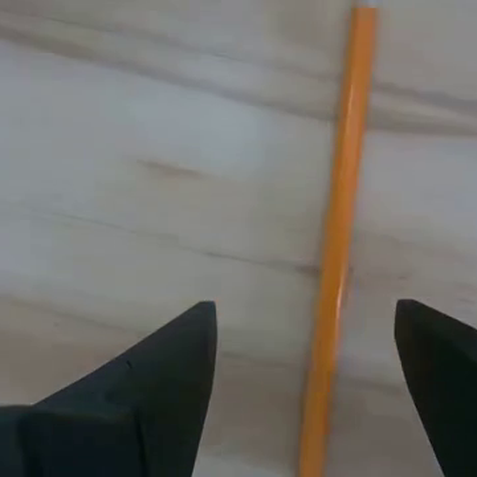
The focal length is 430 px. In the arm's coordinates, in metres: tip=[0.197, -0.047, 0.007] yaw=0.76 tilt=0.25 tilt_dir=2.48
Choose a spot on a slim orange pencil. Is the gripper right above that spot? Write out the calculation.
Slim orange pencil: at (339, 239)
Spot straight below the gripper: (302, 293)
Error right in the image ~ 0.011 m
Error up in the image ~ 0.017 m
Image right, in the arm's axes = (cos(yaw), sin(yaw)) = (cos(0.76), sin(0.76)) = (0.725, 0.689)
Image up, in the arm's axes = (-sin(yaw), cos(yaw)) = (-0.689, 0.725)
Move = error right * image right + error up * image up = 0.011 * (0.725, 0.689) + 0.017 * (-0.689, 0.725) = (-0.004, 0.020) m
New position = tip + move = (0.197, -0.047) + (-0.004, 0.020) = (0.193, -0.027) m
Length of the move = sqrt((-0.004)**2 + 0.020**2) = 0.02040 m
Lined up (within 0.02 m)? 0.02040 >= 0.02, so no
